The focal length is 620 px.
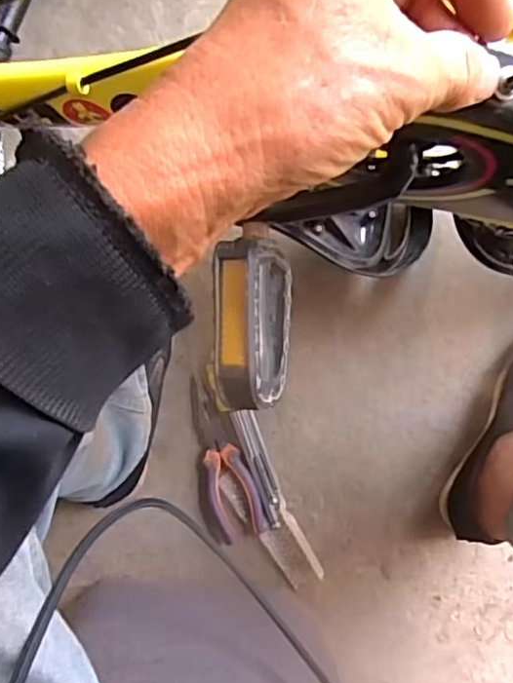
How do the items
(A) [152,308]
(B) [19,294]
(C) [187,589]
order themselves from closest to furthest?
1. (B) [19,294]
2. (A) [152,308]
3. (C) [187,589]

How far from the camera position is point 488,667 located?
28.64 inches

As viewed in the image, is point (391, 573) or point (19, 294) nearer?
point (19, 294)

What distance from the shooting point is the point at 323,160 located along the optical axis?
0.565 ft

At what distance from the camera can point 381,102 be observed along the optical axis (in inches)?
6.68

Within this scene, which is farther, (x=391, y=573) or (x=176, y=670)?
(x=391, y=573)

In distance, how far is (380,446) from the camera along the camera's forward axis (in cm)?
70.6

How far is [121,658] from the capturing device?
19.98 inches

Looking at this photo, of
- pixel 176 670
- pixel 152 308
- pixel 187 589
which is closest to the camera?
pixel 152 308

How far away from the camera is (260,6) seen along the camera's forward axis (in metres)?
0.165

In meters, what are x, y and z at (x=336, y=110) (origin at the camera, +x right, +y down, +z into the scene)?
(0.021, -0.061, 0.165)

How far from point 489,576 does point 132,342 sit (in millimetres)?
677

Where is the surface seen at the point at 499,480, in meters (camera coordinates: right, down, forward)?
(0.248, 0.142, 0.623)

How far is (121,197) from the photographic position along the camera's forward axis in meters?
0.160

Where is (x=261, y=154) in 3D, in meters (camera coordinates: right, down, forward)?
(0.002, -0.050, 0.166)

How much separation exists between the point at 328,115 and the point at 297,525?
59.6cm

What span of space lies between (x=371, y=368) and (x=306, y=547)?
21.4 centimetres

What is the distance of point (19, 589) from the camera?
261 mm

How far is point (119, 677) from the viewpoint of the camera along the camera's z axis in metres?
0.475

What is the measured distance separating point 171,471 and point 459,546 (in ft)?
1.144

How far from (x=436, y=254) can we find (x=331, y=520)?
0.326m

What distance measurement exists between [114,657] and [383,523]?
0.337m

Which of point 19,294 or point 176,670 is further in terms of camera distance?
point 176,670
